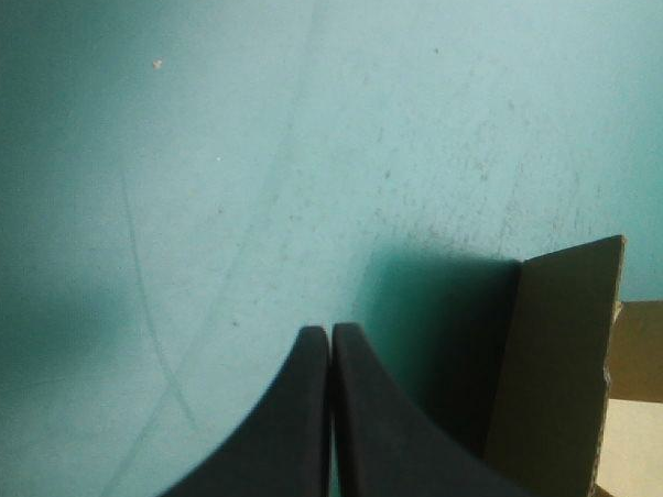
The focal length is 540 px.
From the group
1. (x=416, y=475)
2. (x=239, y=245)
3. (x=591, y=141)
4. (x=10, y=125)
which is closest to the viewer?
(x=416, y=475)

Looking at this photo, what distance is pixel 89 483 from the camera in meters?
0.213

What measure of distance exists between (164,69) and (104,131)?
0.038 meters

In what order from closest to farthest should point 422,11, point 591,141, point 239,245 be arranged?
point 239,245 → point 422,11 → point 591,141

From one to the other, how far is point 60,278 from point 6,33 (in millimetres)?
93

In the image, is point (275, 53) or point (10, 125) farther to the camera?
point (275, 53)

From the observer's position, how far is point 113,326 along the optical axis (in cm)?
21.7

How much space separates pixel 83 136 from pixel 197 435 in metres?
0.132

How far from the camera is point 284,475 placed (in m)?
0.067

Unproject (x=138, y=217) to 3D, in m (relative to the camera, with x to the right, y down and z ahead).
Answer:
(-0.079, -0.013, 0.223)

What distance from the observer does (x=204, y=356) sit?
236 mm

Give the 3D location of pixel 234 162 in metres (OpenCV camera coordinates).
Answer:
(-0.044, -0.039, 0.245)

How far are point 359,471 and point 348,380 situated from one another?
0.080 feet

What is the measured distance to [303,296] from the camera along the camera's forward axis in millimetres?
262

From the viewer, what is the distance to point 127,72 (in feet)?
0.726

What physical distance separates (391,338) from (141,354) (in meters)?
0.128

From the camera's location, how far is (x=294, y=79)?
0.860ft

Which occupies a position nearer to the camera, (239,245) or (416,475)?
(416,475)

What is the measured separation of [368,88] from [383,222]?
2.83 inches

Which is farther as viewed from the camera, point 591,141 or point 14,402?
point 591,141

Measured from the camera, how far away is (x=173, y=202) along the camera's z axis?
230mm

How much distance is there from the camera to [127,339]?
0.721 ft

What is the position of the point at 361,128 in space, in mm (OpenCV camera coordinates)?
(16, -63, 283)
